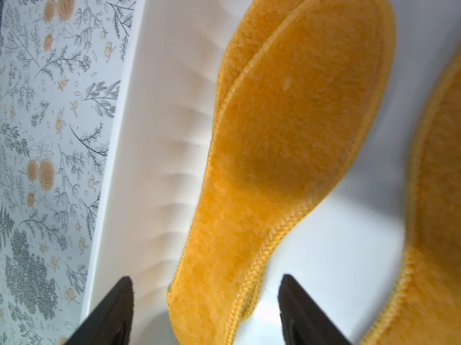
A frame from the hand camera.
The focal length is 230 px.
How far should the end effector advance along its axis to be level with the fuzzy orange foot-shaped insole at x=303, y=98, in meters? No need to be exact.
around 0.06 meters
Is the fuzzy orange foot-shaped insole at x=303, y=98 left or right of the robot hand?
right
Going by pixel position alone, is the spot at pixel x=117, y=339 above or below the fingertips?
below
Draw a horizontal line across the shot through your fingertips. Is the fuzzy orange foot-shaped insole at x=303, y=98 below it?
no
